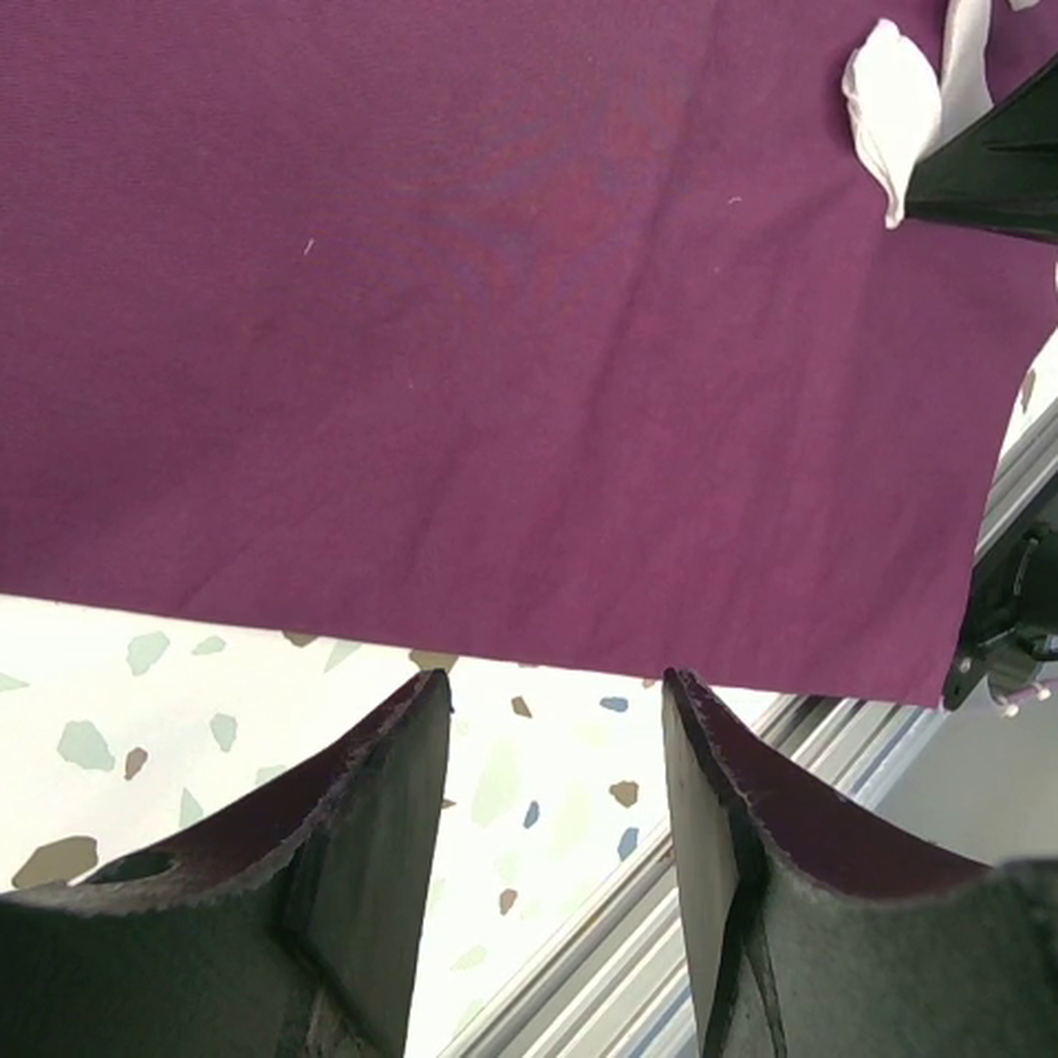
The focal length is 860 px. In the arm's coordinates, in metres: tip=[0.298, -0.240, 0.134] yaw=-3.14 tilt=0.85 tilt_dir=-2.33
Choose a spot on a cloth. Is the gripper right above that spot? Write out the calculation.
Cloth: at (499, 329)
Going straight down, the gripper lands at: (302, 533)
Offset right in the picture ≈ 0.066 m
Offset up in the picture ≈ 0.054 m
Picture right, in the arm's axes = (cos(yaw), sin(yaw)) = (cos(-3.14), sin(-3.14)) = (-1.000, -0.002)
Picture up, in the arm's axes = (-sin(yaw), cos(yaw)) = (0.002, -1.000)
Move = offset right * picture right + offset up * picture up = 0.066 * (-1.000, -0.002) + 0.054 * (0.002, -1.000) = (-0.066, -0.054) m
Target = tip + move = (0.298, -0.240) + (-0.066, -0.054) = (0.232, -0.294) m
Distance to move = sqrt((-0.066)^2 + (-0.054)^2) = 0.085 m
Lined up (within 0.02 m)? 0.085 >= 0.02, so no
